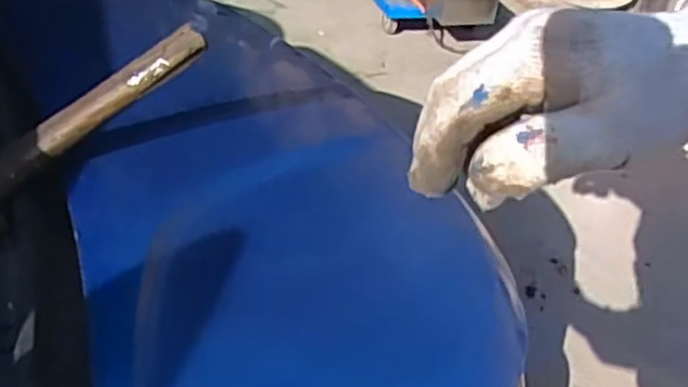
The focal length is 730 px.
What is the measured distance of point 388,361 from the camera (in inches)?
24.07

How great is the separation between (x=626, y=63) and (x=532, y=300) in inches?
65.56

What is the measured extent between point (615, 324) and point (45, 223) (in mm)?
1611

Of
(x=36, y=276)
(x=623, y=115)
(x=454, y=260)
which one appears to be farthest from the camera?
(x=454, y=260)

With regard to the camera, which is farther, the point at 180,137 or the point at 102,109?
the point at 180,137

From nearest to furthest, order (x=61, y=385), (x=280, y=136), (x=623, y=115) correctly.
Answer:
(x=623, y=115)
(x=61, y=385)
(x=280, y=136)

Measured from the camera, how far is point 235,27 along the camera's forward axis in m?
1.297

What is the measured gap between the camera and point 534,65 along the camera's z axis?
0.310 meters

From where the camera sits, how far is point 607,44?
1.004ft

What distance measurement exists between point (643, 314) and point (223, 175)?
1543mm

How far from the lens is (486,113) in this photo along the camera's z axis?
322 millimetres

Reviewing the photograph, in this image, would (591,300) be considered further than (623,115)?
Yes

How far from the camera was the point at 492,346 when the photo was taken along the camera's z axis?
653mm

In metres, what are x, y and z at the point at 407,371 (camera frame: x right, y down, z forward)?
(0.053, 0.149, 0.610)

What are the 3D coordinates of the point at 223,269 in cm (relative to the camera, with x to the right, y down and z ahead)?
(-10.1, 6.4, 61.1)

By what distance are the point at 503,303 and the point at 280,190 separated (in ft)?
0.797

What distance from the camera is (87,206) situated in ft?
1.980

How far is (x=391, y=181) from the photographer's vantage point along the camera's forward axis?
0.794 meters

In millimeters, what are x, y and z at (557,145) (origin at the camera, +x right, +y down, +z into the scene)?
(90, -20, 306)

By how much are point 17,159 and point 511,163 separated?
45.7cm

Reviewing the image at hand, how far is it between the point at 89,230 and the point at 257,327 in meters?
0.154

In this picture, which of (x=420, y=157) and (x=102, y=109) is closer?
(x=420, y=157)

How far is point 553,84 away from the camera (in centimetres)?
31.7
